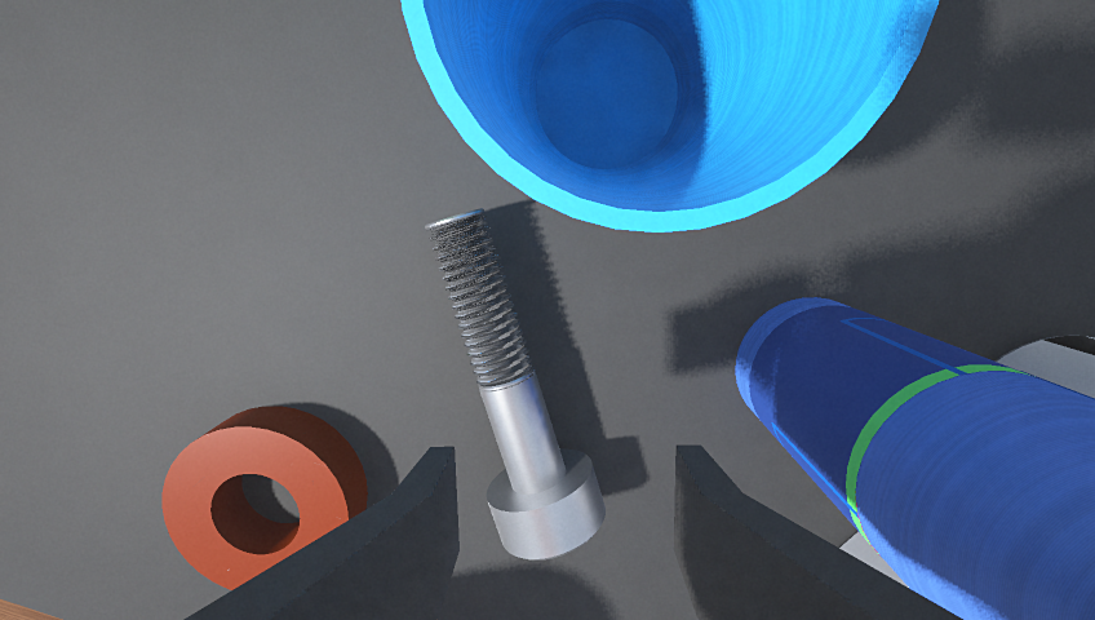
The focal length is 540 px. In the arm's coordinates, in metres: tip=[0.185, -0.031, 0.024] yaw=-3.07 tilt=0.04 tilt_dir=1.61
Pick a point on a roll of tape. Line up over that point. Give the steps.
Roll of tape: at (224, 509)
Spot straight below the gripper: (563, 364)
Gap right in the image ~ -0.126 m
Gap up in the image ~ -0.050 m
Image right, in the arm's axes = (cos(yaw), sin(yaw)) = (cos(-3.07), sin(-3.07)) = (-0.997, -0.072)
Image up, in the arm's axes = (-sin(yaw), cos(yaw)) = (0.072, -0.997)
Move = gap right * image right + gap up * image up = -0.126 * (-0.997, -0.072) + (-0.050) * (0.072, -0.997) = (0.122, 0.059) m
Goal = tip + move = (0.185, -0.031) + (0.122, 0.059) = (0.307, 0.028) m
Length of the move = sqrt(0.122**2 + 0.059**2) = 0.136 m
Lined up before the move (within 0.02 m)? 0.136 >= 0.02, so no
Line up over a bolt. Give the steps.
Bolt: at (540, 481)
Spot straight below the gripper: (563, 364)
Gap right in the image ~ -0.008 m
Gap up in the image ~ -0.030 m
Image right, in the arm's axes = (cos(yaw), sin(yaw)) = (cos(-3.07), sin(-3.07)) = (-0.997, -0.072)
Image up, in the arm's axes = (-sin(yaw), cos(yaw)) = (0.072, -0.997)
Move = gap right * image right + gap up * image up = -0.008 * (-0.997, -0.072) + (-0.030) * (0.072, -0.997) = (0.006, 0.030) m
Goal = tip + move = (0.185, -0.031) + (0.006, 0.030) = (0.191, -0.001) m
Length of the move = sqrt(0.006**2 + 0.030**2) = 0.031 m
Lined up before the move (within 0.02 m)? 0.031 >= 0.02, so no
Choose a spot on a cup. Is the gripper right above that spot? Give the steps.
Cup: at (664, 96)
Spot straight below the gripper: (563, 364)
Gap right in the image ~ 0.034 m
Gap up in the image ~ 0.091 m
Image right, in the arm's axes = (cos(yaw), sin(yaw)) = (cos(-3.07), sin(-3.07)) = (-0.997, -0.072)
Image up, in the arm's axes = (-sin(yaw), cos(yaw)) = (0.072, -0.997)
Move = gap right * image right + gap up * image up = 0.034 * (-0.997, -0.072) + 0.091 * (0.072, -0.997) = (-0.027, -0.093) m
Goal = tip + move = (0.185, -0.031) + (-0.027, -0.093) = (0.158, -0.124) m
Length of the move = sqrt((-0.027)**2 + (-0.093)**2) = 0.097 m
Lined up (within 0.02 m)? 0.097 >= 0.02, so no
